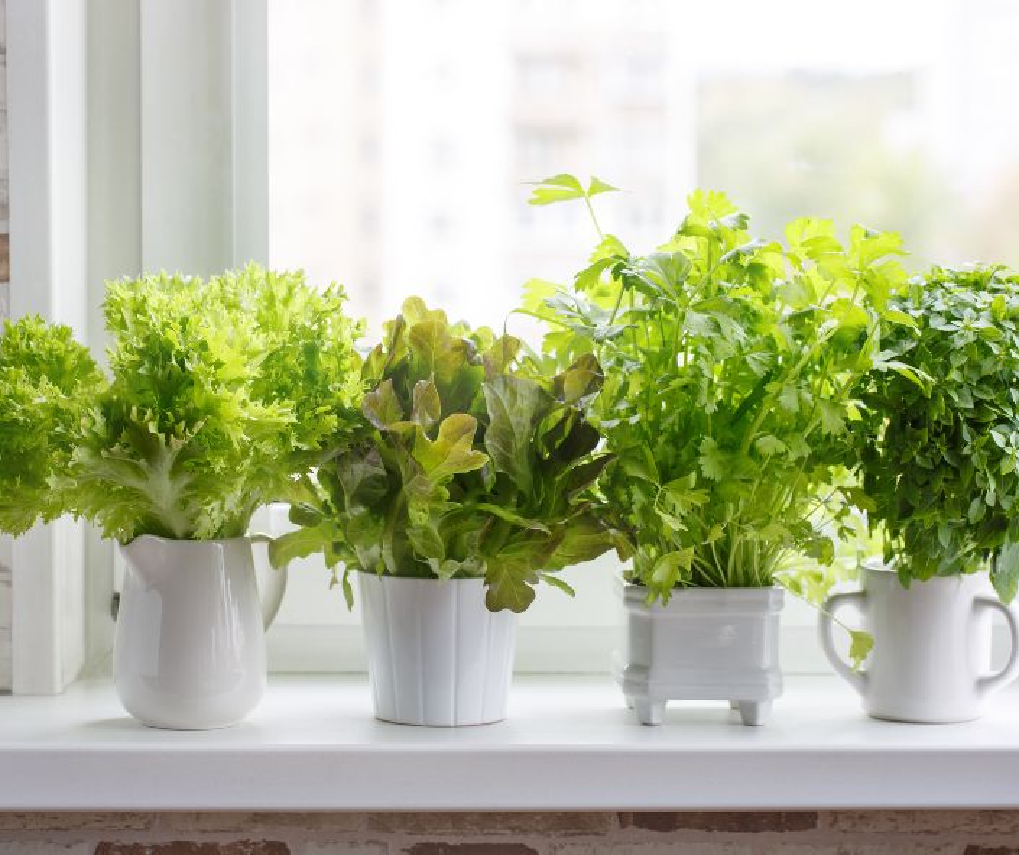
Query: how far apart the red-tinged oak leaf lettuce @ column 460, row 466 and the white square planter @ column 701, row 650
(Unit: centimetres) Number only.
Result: 21.1
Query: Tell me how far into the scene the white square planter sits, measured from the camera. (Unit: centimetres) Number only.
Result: 118.8
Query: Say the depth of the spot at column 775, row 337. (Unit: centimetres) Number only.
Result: 116.5
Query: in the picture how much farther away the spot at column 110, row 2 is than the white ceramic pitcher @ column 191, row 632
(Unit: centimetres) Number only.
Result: 20.3
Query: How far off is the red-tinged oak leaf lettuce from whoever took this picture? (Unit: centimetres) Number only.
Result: 110.5
